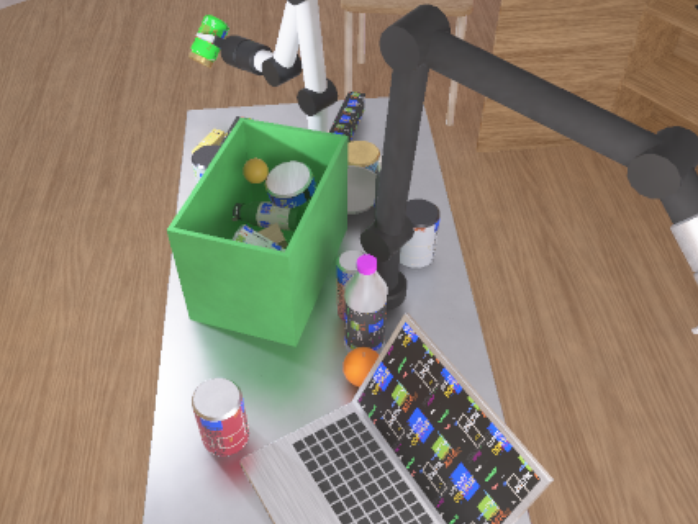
how far away is the bottle seen at x=269, y=215 from the camera in this shot
Options: 8.6 ft | 4.2 ft | 17.7 ft | 2.0 ft
=> 4.2 ft
camera to the box seen at x=349, y=115 distance pls
Options: 3.5 ft | 1.5 ft | 5.2 ft | 2.3 ft
=> 5.2 ft
Distance of the spot at x=326, y=321 from the lens?
Options: 1.2 ft | 2.3 ft | 4.1 ft
=> 4.1 ft
How far are the jar seen at x=205, y=46 and the laptop seen at x=395, y=487 from each other?
Options: 3.4 ft | 6.0 ft | 1.9 ft
=> 3.4 ft
Depth to the spot at x=92, y=180, please.
Options: 4.2 ft | 8.4 ft
=> 8.4 ft
6 ft — is the laptop seen at x=395, y=487 closer than that to the camera?
Options: Yes | No
=> Yes
Who is nearer to the camera, the spot at x=380, y=433 or the jar seen at x=205, y=46?
Options: the spot at x=380, y=433 | the jar seen at x=205, y=46
=> the spot at x=380, y=433
